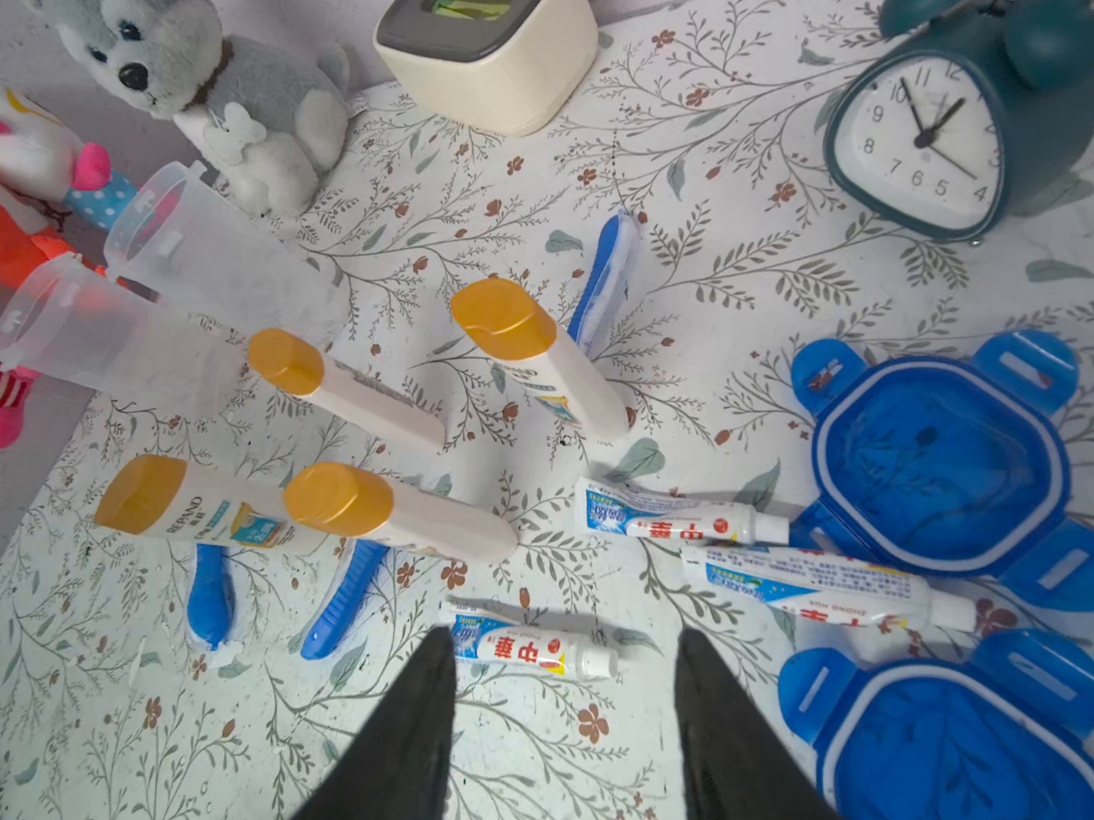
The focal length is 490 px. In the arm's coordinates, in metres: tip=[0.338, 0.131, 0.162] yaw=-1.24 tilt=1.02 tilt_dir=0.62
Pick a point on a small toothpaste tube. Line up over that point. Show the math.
Small toothpaste tube: pixel (529, 650)
Where the gripper would land: (712, 663)
Gap right in the picture: about -0.081 m
Gap up in the picture: about 0.005 m
Picture right, in the arm's axes = (cos(yaw), sin(yaw)) = (cos(-1.24), sin(-1.24)) = (0.325, -0.946)
Picture up, in the arm's axes = (-sin(yaw), cos(yaw)) = (0.946, 0.325)
Move = gap right * picture right + gap up * picture up = -0.081 * (0.325, -0.946) + 0.005 * (0.946, 0.325) = (-0.022, 0.078) m
Target = tip + move = (0.338, 0.131) + (-0.022, 0.078) = (0.316, 0.209) m
Distance to move = sqrt((-0.022)^2 + 0.078^2) = 0.081 m
Already lined up (within 0.02 m)? 0.081 >= 0.02, so no
